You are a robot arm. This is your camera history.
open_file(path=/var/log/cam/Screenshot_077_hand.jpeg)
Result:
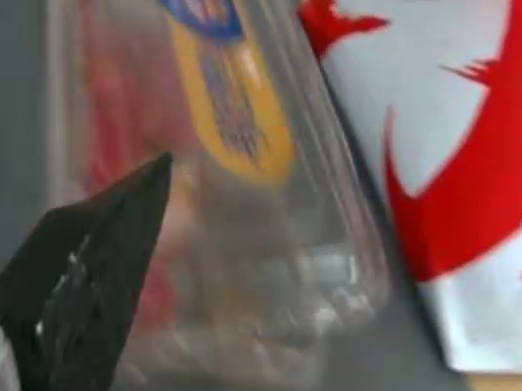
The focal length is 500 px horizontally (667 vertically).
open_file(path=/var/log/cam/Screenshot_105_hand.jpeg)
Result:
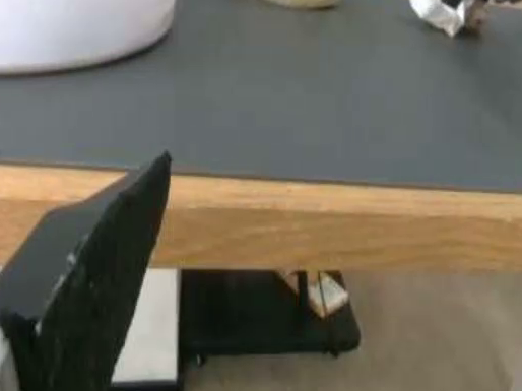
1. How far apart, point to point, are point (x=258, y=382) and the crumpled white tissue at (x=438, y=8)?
0.915 m.
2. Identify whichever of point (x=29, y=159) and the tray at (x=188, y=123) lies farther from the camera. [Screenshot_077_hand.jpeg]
The tray at (x=188, y=123).
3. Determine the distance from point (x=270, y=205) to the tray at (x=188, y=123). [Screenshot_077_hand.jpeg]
0.055 m.
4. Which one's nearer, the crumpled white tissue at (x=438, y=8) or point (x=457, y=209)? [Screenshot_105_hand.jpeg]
Point (x=457, y=209).
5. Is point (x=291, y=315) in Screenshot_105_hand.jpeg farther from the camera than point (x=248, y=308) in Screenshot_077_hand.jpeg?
Yep.
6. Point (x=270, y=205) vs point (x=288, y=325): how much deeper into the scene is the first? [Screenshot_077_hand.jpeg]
0.041 m.
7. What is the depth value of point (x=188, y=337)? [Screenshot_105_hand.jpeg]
1.208 m.
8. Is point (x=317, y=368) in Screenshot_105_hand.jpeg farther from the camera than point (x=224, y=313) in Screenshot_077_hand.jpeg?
Yep.
